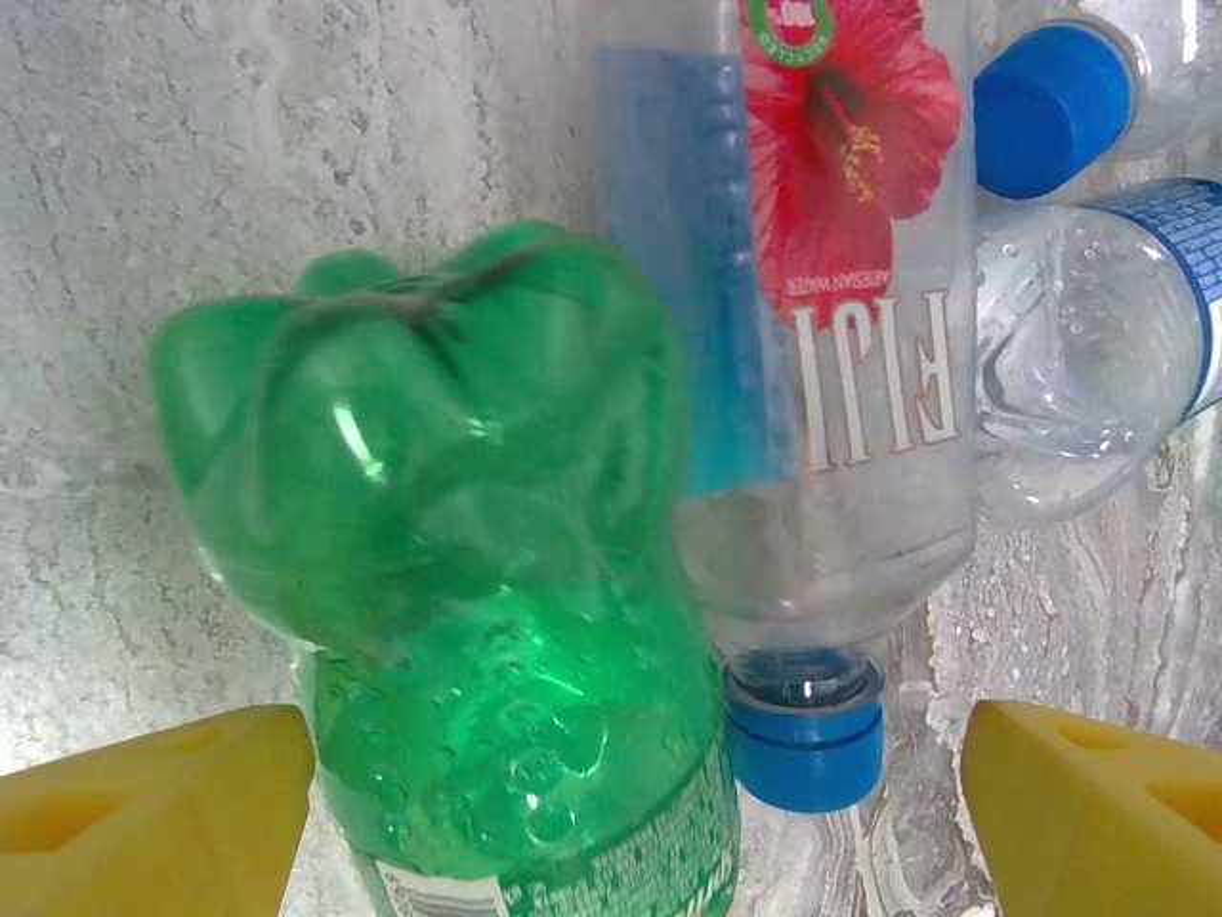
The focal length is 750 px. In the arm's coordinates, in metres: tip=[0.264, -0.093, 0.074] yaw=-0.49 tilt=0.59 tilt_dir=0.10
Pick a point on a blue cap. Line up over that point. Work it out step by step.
Blue cap: pixel (1054, 100)
Going straight down, the gripper lands at: (630, 741)
Error right in the image ≈ 0.107 m
Error up in the image ≈ 0.098 m
Image right, in the arm's axes = (cos(yaw), sin(yaw)) = (cos(-0.49), sin(-0.49)) = (0.882, -0.471)
Image up, in the arm's axes = (-sin(yaw), cos(yaw)) = (0.471, 0.882)
Move = error right × image right + error up × image up = 0.107 × (0.882, -0.471) + 0.098 × (0.471, 0.882) = (0.141, 0.036) m
Target = tip + move = (0.264, -0.093) + (0.141, 0.036) = (0.405, -0.057) m
Distance to move = √(0.141² + 0.036²) = 0.146 m
Lined up before moving (within 0.02 m)? 0.146 ≥ 0.02, so no
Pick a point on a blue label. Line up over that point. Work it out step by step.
Blue label: pixel (1177, 211)
Going straight down, the gripper lands at: (630, 741)
Error right in the image ≈ 0.133 m
Error up in the image ≈ 0.076 m
Image right, in the arm's axes = (cos(yaw), sin(yaw)) = (cos(-0.49), sin(-0.49)) = (0.882, -0.471)
Image up, in the arm's axes = (-sin(yaw), cos(yaw)) = (0.471, 0.882)
Move = error right × image right + error up × image up = 0.133 × (0.882, -0.471) + 0.076 × (0.471, 0.882) = (0.153, 0.004) m
Target = tip + move = (0.264, -0.093) + (0.153, 0.004) = (0.417, -0.089) m
Distance to move = √(0.153² + 0.004²) = 0.153 m
Lined up before moving (within 0.02 m)? 0.153 ≥ 0.02, so no
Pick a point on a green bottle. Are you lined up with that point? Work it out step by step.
Green bottle: pixel (506, 715)
Going straight down, the gripper lands at: (630, 741)
Error right in the image ≈ -0.016 m
Error up in the image ≈ 0.007 m
Image right, in the arm's axes = (cos(yaw), sin(yaw)) = (cos(-0.49), sin(-0.49)) = (0.882, -0.471)
Image up, in the arm's axes = (-sin(yaw), cos(yaw)) = (0.471, 0.882)
Move = error right × image right + error up × image up = -0.016 × (0.882, -0.471) + 0.007 × (0.471, 0.882) = (-0.011, 0.014) m
Target = tip + move = (0.264, -0.093) + (-0.011, 0.014) = (0.253, -0.079) m
Distance to move = √((-0.011)² + 0.014²) = 0.018 m
Lined up (within 0.02 m)? 0.018 < 0.02, so yes
